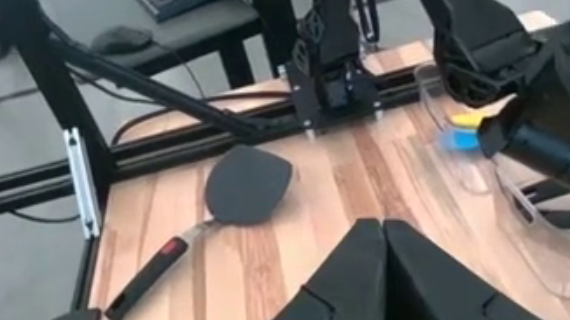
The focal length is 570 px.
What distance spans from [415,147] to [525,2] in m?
2.506

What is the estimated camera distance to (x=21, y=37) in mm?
729

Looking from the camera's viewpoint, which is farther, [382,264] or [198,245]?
[198,245]

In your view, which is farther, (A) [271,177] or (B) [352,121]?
(B) [352,121]

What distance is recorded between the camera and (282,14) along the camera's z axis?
1.158 m

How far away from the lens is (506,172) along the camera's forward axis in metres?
0.685

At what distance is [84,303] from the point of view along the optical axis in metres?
0.697

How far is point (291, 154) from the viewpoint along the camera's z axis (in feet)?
2.726

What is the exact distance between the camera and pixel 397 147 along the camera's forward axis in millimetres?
782

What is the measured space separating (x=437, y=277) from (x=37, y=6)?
75.0 centimetres

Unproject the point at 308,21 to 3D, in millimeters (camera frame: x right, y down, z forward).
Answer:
(34, -190, 774)

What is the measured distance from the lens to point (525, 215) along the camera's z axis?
0.626m

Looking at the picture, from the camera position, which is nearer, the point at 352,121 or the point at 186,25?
the point at 352,121

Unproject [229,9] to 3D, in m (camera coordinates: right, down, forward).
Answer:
(-0.109, -0.306, 1.158)

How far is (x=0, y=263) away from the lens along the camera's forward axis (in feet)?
7.192

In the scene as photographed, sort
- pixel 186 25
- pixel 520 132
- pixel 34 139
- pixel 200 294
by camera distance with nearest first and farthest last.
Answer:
pixel 520 132, pixel 200 294, pixel 186 25, pixel 34 139

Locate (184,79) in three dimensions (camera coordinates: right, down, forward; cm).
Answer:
(-19.6, -16.0, 114.2)

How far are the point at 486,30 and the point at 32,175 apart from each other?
0.733m

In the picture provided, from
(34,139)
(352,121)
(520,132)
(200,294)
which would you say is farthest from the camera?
(34,139)

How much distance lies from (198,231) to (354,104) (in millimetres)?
300

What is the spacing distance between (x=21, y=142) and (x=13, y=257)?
0.873m

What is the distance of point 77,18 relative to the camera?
1.285 metres

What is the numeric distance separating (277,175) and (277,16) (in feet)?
1.702
